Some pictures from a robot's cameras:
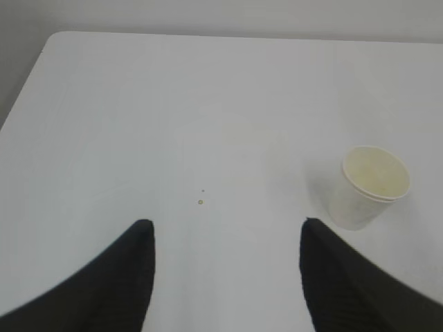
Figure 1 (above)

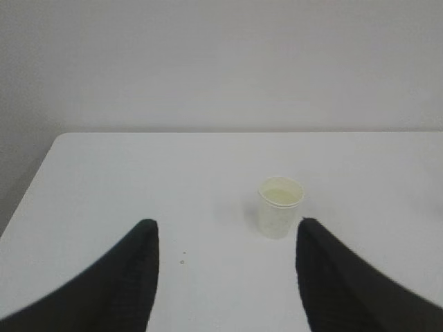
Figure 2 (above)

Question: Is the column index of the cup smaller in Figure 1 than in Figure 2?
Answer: no

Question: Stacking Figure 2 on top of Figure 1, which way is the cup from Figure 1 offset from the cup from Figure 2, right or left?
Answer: right

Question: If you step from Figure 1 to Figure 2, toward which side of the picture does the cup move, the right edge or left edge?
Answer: left edge

